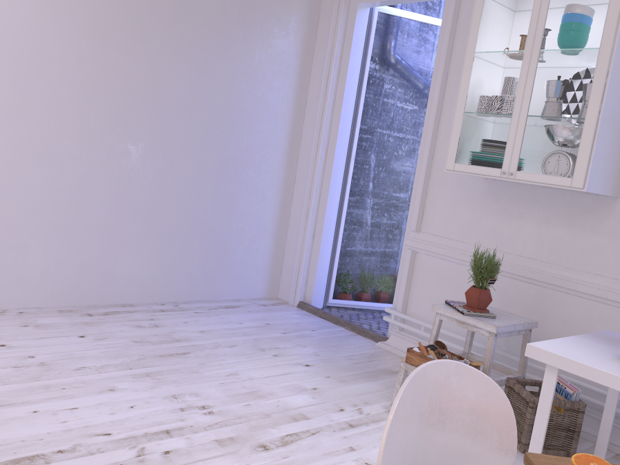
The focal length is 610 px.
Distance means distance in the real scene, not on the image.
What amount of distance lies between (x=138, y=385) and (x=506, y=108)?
230 centimetres

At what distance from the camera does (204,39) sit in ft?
14.1

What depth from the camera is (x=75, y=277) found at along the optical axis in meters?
4.03

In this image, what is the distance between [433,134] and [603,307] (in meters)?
1.49

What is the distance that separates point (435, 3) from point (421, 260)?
2.64 metres

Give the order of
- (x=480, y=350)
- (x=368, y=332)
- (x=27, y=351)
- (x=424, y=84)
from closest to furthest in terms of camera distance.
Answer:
(x=27, y=351)
(x=480, y=350)
(x=368, y=332)
(x=424, y=84)

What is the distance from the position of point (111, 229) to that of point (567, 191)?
9.35 feet

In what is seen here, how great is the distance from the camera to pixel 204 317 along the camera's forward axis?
425cm

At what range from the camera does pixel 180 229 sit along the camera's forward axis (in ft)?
14.6

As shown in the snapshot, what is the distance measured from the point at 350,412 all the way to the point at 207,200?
215cm

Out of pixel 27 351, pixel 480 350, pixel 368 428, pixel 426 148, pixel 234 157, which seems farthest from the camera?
pixel 234 157

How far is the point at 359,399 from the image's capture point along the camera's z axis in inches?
125

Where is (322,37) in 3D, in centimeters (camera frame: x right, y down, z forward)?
(10, -154, 486)

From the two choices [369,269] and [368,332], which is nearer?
[368,332]

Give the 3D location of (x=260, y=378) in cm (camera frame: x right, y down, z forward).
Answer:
(-27, 78, 327)

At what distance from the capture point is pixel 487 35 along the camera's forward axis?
3.25 m

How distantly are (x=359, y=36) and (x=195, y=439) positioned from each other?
3329 mm

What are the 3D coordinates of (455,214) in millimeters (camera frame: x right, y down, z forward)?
(912, -113, 3834)

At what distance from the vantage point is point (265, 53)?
4633 mm

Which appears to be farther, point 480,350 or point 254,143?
point 254,143

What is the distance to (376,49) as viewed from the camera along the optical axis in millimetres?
4823

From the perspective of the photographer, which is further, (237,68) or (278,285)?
(278,285)

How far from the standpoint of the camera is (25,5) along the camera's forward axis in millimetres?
3551
